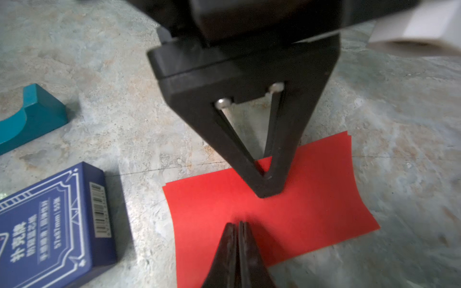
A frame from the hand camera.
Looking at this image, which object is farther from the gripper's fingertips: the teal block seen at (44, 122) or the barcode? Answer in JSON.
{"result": "teal block"}
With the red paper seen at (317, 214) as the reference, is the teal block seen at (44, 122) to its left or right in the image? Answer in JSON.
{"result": "left"}
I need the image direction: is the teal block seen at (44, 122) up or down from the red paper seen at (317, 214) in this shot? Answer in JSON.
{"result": "up"}
